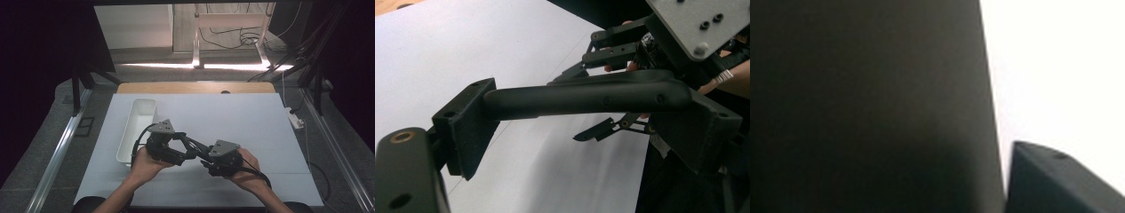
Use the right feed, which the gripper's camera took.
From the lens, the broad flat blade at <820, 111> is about 2.5 in away.
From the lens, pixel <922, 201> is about 3.3 in away.
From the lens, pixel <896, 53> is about 3.1 in away.
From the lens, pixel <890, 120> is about 3.0 in away.
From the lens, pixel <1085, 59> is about 11.8 in away.
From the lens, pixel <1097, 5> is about 13.2 in away.
